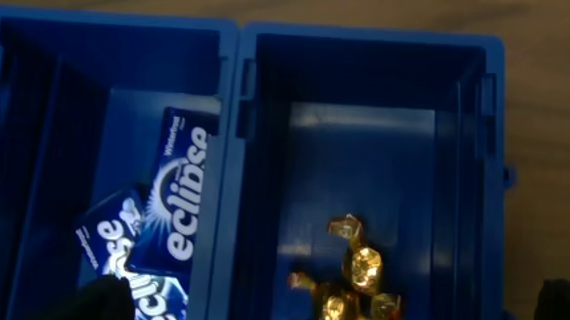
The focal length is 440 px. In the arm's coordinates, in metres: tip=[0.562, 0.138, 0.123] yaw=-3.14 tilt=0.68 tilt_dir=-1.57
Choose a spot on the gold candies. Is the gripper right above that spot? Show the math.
Gold candies: at (342, 300)
Where the gripper would land: (340, 252)
Offset right in the picture: about 0.001 m
Offset up in the picture: about -0.021 m
Picture right, in the arm's axes = (cos(yaw), sin(yaw)) = (cos(-3.14), sin(-3.14)) = (-1.000, -0.002)
Picture up, in the arm's axes = (-sin(yaw), cos(yaw)) = (0.002, -1.000)
Move = offset right * picture right + offset up * picture up = 0.001 * (-1.000, -0.002) + (-0.021) * (0.002, -1.000) = (-0.001, 0.021) m
New position = tip + move = (0.562, 0.138) + (-0.001, 0.021) = (0.561, 0.159) m
Distance to move = sqrt((-0.001)^2 + 0.021^2) = 0.021 m
Lined up (within 0.02 m)? 0.021 >= 0.02, so no
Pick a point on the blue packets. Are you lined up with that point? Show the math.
Blue packets: at (156, 234)
Where the gripper would land: (340, 252)
Offset right in the picture: about -0.079 m
Offset up in the picture: about 0.007 m
Picture right, in the arm's axes = (cos(yaw), sin(yaw)) = (cos(-3.14), sin(-3.14)) = (-1.000, -0.002)
Picture up, in the arm's axes = (-sin(yaw), cos(yaw)) = (0.002, -1.000)
Move = offset right * picture right + offset up * picture up = -0.079 * (-1.000, -0.002) + 0.007 * (0.002, -1.000) = (0.079, -0.007) m
New position = tip + move = (0.562, 0.138) + (0.079, -0.007) = (0.641, 0.131) m
Distance to move = sqrt(0.079^2 + (-0.007)^2) = 0.079 m
Lined up (within 0.02 m)? 0.079 >= 0.02, so no
